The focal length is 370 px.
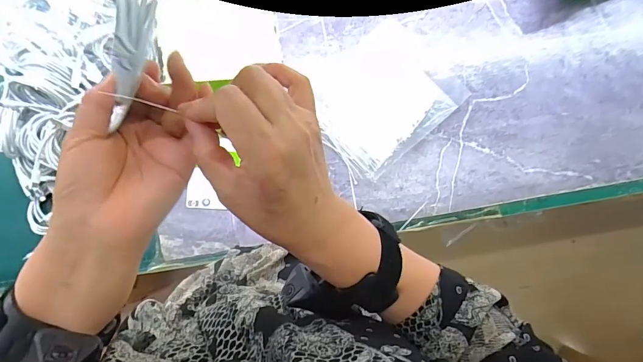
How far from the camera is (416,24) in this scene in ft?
2.284

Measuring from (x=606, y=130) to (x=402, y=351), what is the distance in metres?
0.696

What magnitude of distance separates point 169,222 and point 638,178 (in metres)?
0.843

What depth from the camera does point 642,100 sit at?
713 mm

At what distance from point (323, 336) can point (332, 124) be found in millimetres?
467

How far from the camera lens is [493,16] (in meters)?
0.708

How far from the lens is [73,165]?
0.230 m

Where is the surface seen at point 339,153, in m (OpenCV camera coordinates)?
(0.032, -0.049, 0.654)

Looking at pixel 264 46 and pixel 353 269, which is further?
pixel 264 46

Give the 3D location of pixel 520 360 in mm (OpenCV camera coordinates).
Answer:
(143, 128, 265)

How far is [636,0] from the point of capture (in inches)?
28.92

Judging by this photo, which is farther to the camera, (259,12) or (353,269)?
(259,12)

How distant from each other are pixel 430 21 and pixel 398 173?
0.989 feet

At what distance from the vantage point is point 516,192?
26.07 inches

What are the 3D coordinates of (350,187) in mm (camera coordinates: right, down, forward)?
(50, 11, 643)

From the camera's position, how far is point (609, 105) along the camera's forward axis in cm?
70.8

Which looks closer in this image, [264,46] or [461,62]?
[264,46]

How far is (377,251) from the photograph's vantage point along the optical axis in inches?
10.60

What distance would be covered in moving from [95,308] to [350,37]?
1.963 ft

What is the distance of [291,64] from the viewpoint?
669 mm

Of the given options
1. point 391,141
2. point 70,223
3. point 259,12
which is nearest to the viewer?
point 70,223

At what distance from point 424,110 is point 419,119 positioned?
0.021 metres

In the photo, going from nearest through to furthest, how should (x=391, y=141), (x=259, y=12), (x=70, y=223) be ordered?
(x=70, y=223) < (x=259, y=12) < (x=391, y=141)
